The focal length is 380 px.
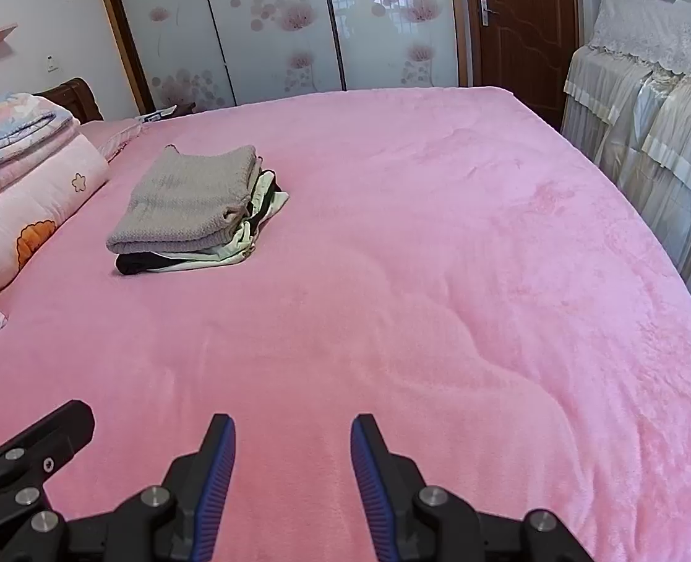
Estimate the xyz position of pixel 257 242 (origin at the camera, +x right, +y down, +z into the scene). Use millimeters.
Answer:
(-155, -69, 663)

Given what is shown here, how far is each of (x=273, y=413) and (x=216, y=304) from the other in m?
0.212

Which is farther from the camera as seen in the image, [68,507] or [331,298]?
[331,298]

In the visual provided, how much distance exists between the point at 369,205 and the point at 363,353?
34.4 cm

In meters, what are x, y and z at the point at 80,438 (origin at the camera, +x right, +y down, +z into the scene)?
(-0.116, 0.067, 0.128)

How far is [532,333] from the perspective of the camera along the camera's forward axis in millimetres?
439

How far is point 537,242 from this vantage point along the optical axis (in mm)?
580

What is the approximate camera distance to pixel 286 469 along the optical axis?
362 mm

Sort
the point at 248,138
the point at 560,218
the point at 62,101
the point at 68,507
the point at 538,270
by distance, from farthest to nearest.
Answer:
1. the point at 62,101
2. the point at 248,138
3. the point at 560,218
4. the point at 538,270
5. the point at 68,507

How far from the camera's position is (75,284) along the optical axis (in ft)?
2.135

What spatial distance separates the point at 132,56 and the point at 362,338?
2.663 metres

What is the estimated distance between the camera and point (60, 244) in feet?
2.660

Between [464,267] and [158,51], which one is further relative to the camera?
[158,51]

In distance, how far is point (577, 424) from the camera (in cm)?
34.3

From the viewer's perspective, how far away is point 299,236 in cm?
66.4

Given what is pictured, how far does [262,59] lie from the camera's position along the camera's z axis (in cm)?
206.0

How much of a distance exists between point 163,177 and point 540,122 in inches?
43.72

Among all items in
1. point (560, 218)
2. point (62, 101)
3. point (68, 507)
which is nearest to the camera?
point (68, 507)

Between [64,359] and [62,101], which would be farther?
[62,101]

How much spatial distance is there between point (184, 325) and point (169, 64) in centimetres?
239.2

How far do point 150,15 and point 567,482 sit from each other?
2.898 metres

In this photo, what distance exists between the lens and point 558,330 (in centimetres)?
43.6

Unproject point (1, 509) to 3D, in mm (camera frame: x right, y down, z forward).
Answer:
(-89, 58, 55)
